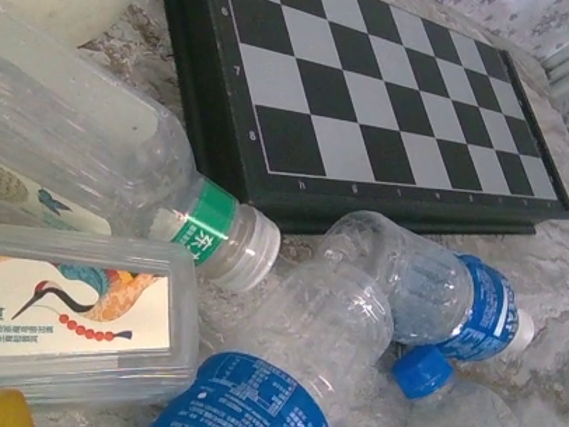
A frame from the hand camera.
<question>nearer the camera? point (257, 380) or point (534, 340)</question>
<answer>point (257, 380)</answer>
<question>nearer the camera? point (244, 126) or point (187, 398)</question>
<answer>point (187, 398)</answer>
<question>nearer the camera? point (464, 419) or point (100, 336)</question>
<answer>point (100, 336)</answer>
